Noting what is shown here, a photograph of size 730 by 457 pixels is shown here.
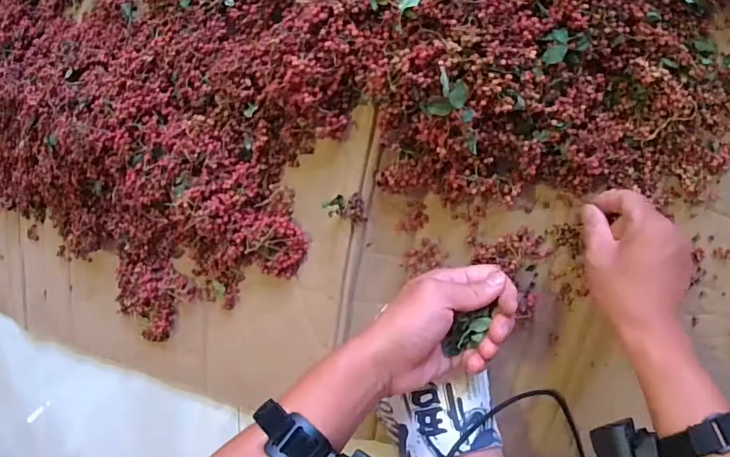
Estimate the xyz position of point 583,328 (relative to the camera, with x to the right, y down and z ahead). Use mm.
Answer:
(207, 92, 455)

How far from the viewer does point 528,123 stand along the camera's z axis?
1.314 feet

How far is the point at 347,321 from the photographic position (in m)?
0.493

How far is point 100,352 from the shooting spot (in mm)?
615

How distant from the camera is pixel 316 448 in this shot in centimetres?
32.4

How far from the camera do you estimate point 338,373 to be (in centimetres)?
35.4

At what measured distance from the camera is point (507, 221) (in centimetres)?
45.6

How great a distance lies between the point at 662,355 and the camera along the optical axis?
0.294 m

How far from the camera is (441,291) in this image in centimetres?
36.2

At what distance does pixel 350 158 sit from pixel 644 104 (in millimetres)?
255

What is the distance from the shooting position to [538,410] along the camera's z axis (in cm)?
48.1

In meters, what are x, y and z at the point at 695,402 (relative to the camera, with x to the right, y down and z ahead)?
(0.213, 0.107, 0.270)

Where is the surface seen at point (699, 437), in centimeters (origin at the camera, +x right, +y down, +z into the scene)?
(20.6, 12.4, 25.2)
